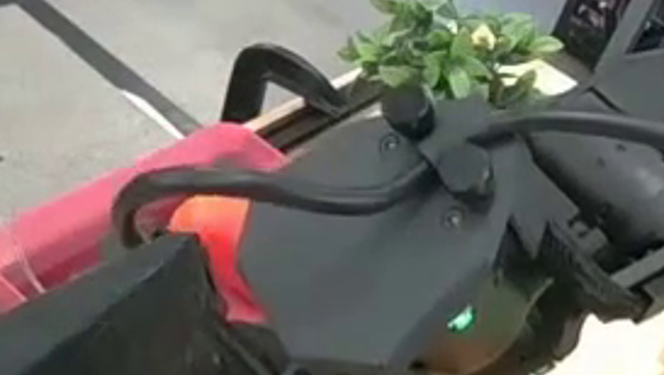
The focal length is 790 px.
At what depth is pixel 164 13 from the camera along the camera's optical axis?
2.289 m

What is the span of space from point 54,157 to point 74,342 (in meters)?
1.809

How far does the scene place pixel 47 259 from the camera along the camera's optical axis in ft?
1.437

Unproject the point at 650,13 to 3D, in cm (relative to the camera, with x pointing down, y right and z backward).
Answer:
(-43.5, 80.0, -187.0)

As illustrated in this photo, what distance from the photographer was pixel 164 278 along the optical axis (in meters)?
0.096

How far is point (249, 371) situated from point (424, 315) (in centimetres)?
6.9

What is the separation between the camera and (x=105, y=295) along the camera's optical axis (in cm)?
8.8

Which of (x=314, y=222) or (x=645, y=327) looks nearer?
(x=314, y=222)

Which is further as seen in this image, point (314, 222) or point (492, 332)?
point (492, 332)

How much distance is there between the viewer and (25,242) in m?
0.438

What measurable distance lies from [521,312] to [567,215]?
0.113 ft

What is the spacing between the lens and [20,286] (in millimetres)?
424

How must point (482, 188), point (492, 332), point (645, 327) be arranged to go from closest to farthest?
point (482, 188) → point (492, 332) → point (645, 327)

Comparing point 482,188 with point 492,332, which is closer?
point 482,188

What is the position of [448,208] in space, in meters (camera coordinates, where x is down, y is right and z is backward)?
(0.005, 0.029, -0.191)

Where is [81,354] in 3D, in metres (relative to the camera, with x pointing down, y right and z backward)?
(0.016, -0.024, -0.080)

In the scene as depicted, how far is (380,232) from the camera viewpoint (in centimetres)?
19.5

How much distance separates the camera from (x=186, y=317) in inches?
4.10

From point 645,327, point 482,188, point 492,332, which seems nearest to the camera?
point 482,188

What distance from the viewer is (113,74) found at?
6.669ft

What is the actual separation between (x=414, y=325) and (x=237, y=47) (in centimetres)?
212.5

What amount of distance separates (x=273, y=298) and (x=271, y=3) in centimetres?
233.9

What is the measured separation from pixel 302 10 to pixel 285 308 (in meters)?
2.355
